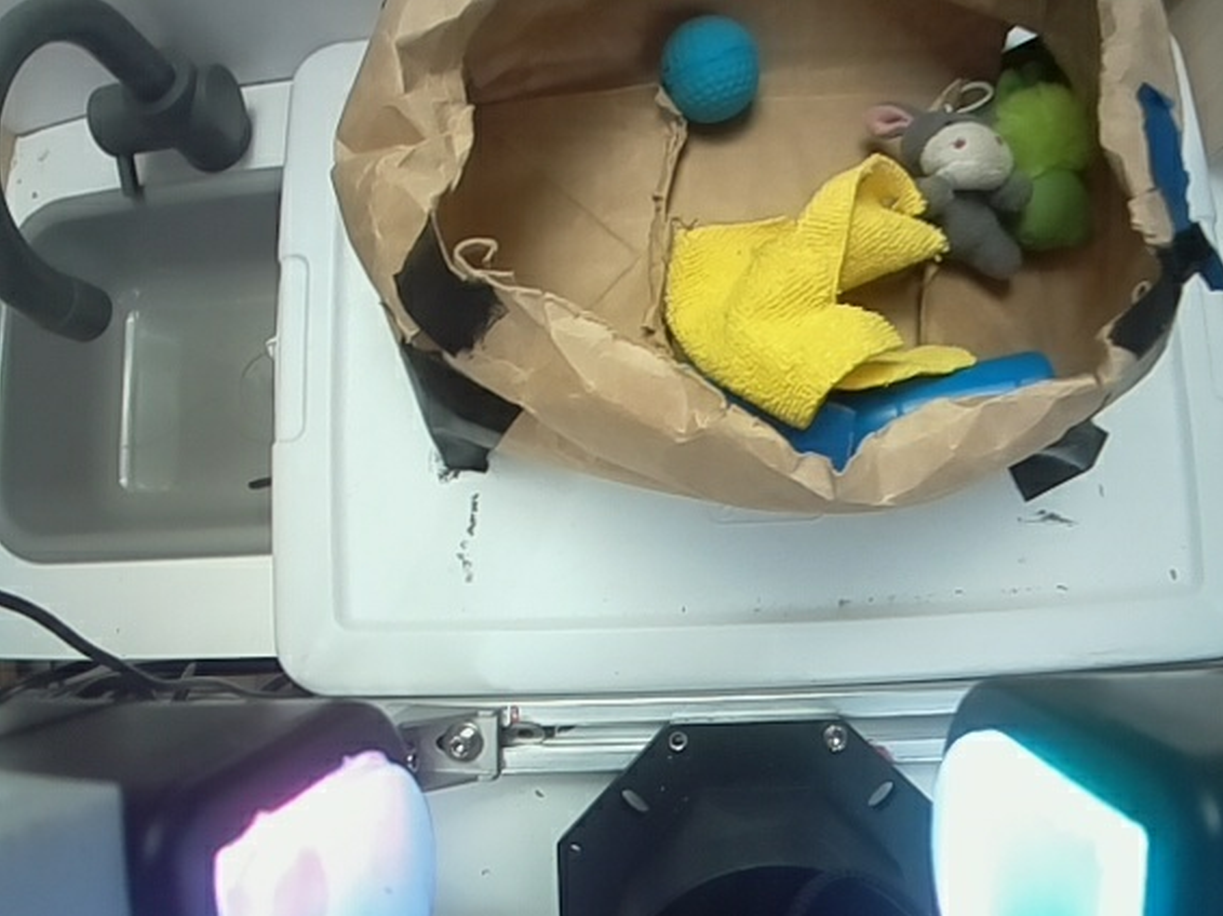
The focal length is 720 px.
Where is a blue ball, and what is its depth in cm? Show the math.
Location: (707, 65)
Edges: (709, 16), (709, 124)
Apparent span = 124 - 16 = 108 px
Actual span ≈ 4.0 cm
Depth = focal length * actual span / apparent span = 720 * 4.0 / 108 = 26.7 cm
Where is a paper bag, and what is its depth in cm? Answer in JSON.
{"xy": [569, 374], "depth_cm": 17.2}
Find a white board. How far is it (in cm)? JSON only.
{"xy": [753, 571], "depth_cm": 28.2}
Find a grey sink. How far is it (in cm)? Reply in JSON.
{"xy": [128, 374], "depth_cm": 38.0}
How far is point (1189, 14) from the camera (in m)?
0.28
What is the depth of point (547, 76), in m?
0.30
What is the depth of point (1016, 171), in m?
0.25
